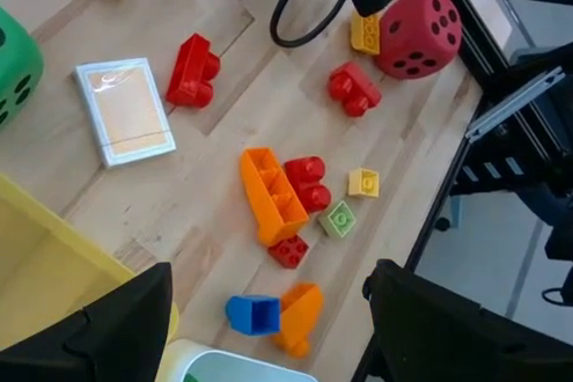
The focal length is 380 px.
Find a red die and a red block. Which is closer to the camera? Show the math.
Red die: pixel (420, 22), depth ≈ 45.7 cm
Red block: pixel (199, 64), depth ≈ 35.9 cm
Depths: 35.9 < 45.7
Closer to the camera: red block
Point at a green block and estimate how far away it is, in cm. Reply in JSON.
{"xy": [338, 219], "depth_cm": 43.8}
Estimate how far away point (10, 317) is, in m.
0.297
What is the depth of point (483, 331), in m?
0.065
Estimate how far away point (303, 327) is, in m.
0.389
